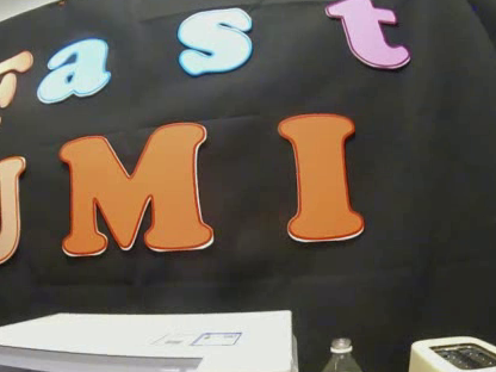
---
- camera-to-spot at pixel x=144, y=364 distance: 30.2cm
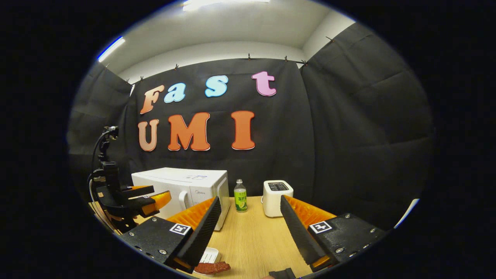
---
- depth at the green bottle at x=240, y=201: 56.5cm
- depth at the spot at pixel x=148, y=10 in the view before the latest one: 91.5cm
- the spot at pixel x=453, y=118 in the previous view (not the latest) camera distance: 77.3cm
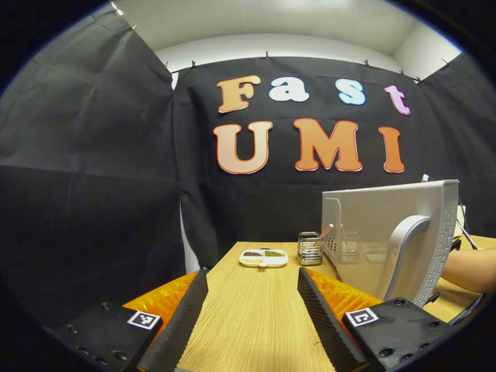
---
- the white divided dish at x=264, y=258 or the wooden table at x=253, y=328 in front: the wooden table
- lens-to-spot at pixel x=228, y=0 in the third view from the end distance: 90.0cm
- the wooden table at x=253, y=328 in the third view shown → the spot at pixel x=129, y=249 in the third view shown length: 61.1cm
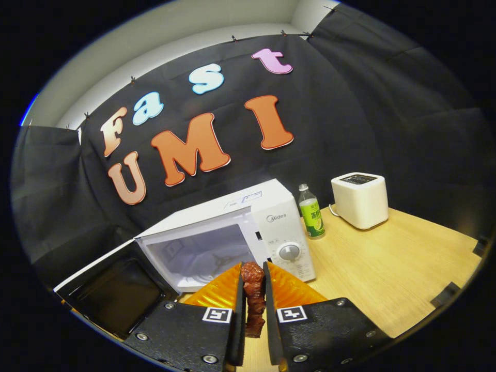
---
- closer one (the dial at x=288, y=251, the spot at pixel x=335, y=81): the dial at x=288, y=251
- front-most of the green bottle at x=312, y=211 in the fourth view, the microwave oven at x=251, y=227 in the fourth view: the microwave oven
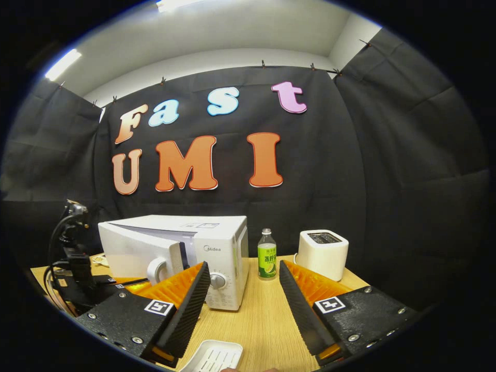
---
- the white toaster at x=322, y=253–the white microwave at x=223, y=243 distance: 28.4cm
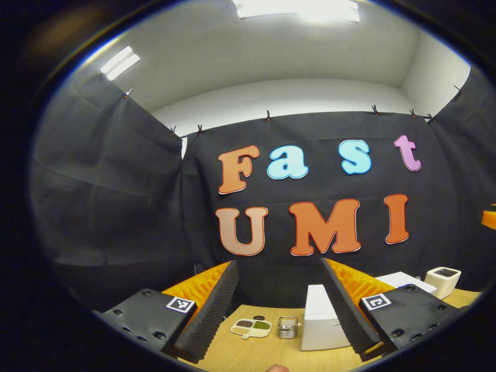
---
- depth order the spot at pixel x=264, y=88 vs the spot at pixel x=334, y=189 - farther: the spot at pixel x=264, y=88
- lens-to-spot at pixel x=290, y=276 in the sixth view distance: 72.4cm
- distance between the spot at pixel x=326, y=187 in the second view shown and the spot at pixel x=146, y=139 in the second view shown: 148.6cm
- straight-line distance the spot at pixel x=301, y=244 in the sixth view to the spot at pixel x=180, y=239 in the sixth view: 72.0cm
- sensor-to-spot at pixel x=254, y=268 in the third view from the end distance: 11.8cm
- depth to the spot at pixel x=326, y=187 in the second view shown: 67.5cm
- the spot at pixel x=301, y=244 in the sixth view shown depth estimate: 73.7cm
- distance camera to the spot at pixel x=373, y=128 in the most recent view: 76.4cm
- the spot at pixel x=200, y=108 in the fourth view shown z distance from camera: 70.1cm
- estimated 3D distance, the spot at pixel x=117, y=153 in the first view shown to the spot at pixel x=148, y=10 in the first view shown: 47.4cm
